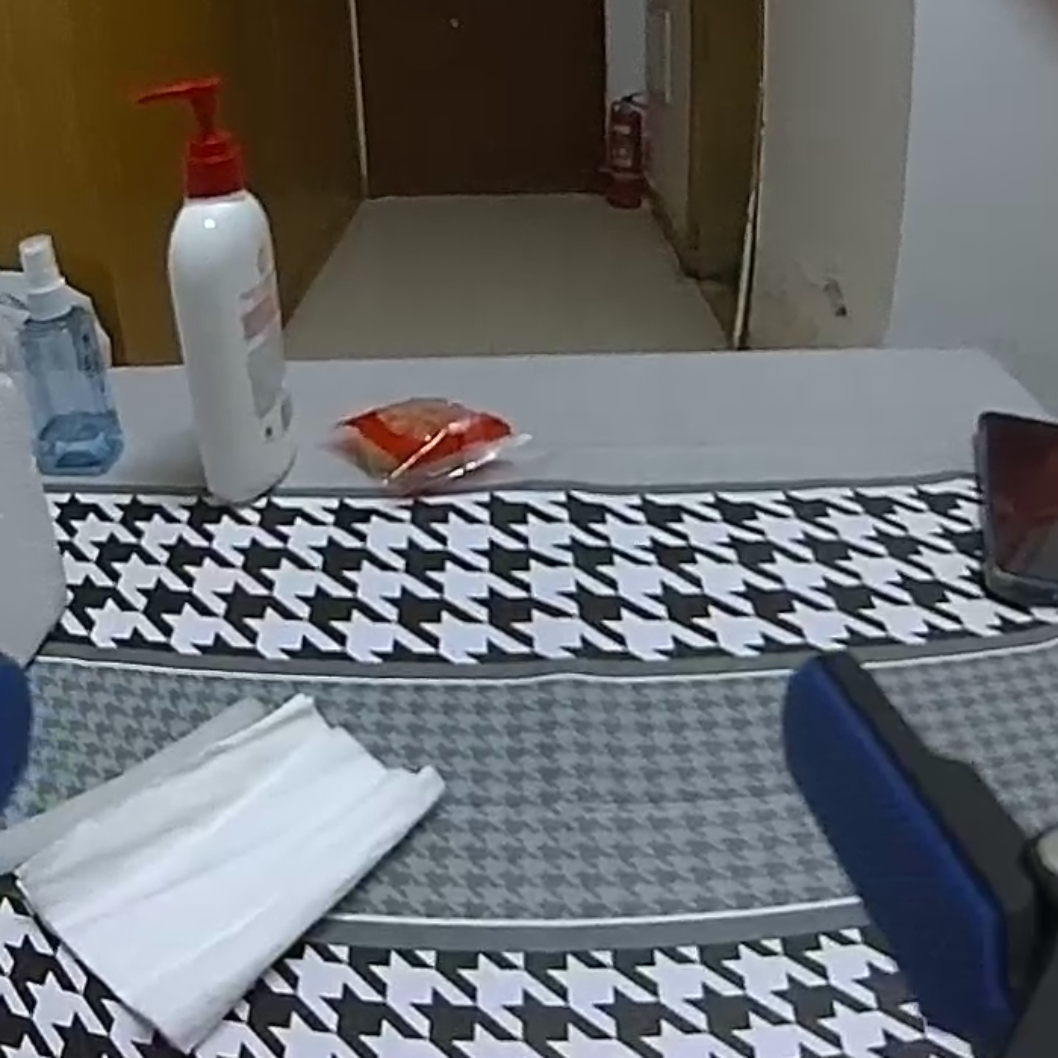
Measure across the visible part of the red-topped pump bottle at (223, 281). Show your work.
True size ~ 19.9 cm
Endpoints: (194, 80), (254, 496)
Apparent size = sqrt((254 - 194)**2 + (496 - 80)**2) = 420 px
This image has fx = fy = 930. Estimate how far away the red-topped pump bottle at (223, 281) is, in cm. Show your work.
Distance from the camera = focal length * true size / apparent size = 930 * 19.9 / 420 = 44.1 cm
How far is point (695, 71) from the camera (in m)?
2.612
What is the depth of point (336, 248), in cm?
337.4
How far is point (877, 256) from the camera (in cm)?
132.8
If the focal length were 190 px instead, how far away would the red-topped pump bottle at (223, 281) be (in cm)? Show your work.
Distance from the camera = focal length * true size / apparent size = 190 * 19.9 / 420 = 9.0 cm
